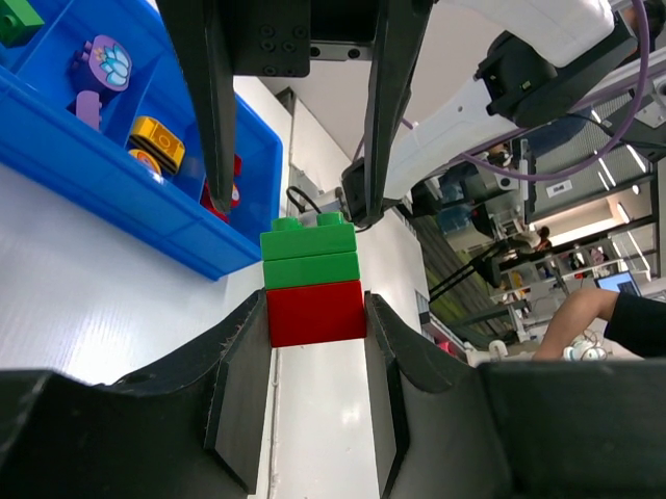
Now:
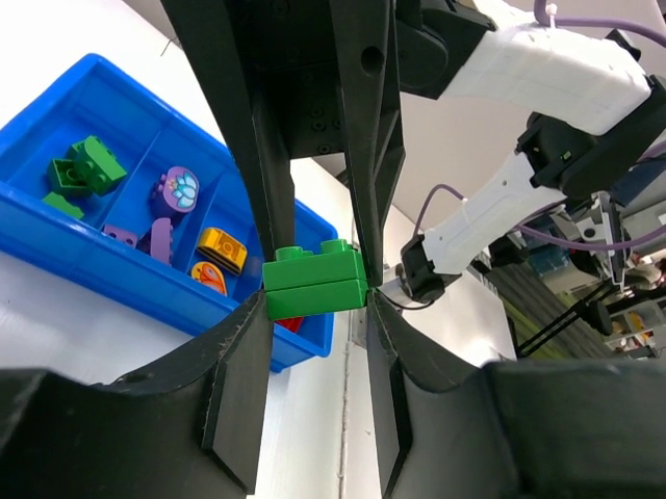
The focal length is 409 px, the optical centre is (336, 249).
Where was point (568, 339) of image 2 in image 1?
[462, 292]
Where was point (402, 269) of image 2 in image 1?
[341, 192]
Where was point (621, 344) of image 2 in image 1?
[503, 299]
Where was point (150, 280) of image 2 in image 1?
[80, 153]
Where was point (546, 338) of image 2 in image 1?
[444, 290]
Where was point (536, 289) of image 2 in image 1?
[439, 246]
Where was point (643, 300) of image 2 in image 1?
[524, 262]
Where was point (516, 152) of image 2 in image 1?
[475, 78]
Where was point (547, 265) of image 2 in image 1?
[452, 224]
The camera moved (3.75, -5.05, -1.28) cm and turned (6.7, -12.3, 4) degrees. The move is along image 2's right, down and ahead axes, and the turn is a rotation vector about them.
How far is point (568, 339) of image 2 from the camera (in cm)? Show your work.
Match in image 1: (462, 292)
Lens distortion: small
Corrected for the turn = (462, 292) rotated by (-6.7, 12.3, -4) degrees = (575, 335)
Disparity in x = 575 - 568 = 7 px, too small to triangulate
Estimated depth ≈ 404.5 cm
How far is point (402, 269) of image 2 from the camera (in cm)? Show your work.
Match in image 1: (341, 192)
Lens distortion: small
Corrected for the turn = (341, 192) rotated by (-6.7, 12.3, -4) degrees = (428, 236)
Disparity in y = 236 - 269 = -33 px
Pixels from centre = 236 - 249 = -13 px
Depth = (focal length * move down - pixels from centre * move ahead) / disparity = (409 * (-5.05) - (-13) * (-1.28)) / (-33) = (-2065.45 - 16.64) / (-33) = -2082.09 / (-33) = 63.1 cm
